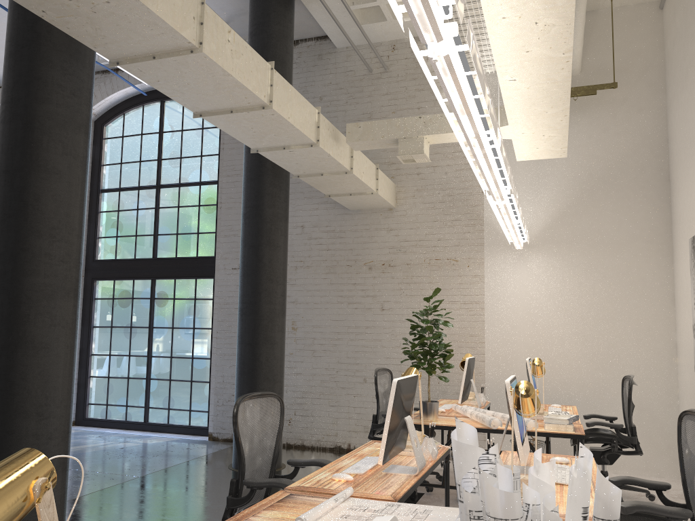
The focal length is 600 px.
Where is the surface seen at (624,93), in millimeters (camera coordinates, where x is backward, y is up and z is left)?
(-6765, 1977, -3109)

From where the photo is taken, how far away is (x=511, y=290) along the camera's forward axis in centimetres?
693

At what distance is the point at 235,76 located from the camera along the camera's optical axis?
12.4 feet

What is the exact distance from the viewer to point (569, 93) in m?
4.14

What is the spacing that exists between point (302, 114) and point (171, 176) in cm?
488

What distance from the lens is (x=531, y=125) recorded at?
4.78 meters

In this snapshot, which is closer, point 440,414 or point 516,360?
point 440,414

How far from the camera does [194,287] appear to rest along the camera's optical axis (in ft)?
28.6

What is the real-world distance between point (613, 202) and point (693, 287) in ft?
5.44

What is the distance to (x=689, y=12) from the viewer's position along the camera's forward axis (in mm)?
5448

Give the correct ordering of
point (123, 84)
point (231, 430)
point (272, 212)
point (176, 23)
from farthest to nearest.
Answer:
point (123, 84)
point (231, 430)
point (272, 212)
point (176, 23)

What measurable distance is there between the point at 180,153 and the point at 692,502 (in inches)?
311

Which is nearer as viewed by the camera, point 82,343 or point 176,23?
point 176,23

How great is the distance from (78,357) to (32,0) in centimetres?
726

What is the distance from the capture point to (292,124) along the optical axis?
4.58 m

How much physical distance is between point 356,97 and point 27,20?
15.5 ft

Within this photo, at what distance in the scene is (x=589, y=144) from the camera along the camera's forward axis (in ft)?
22.4

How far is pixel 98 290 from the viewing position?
926cm

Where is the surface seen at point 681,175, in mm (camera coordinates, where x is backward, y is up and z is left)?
(-5940, 932, -3292)

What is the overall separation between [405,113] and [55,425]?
18.2ft

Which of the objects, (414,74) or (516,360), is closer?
(516,360)

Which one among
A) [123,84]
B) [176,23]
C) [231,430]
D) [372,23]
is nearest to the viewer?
[176,23]

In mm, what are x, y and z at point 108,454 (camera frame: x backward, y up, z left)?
(-6952, -2139, 2764)
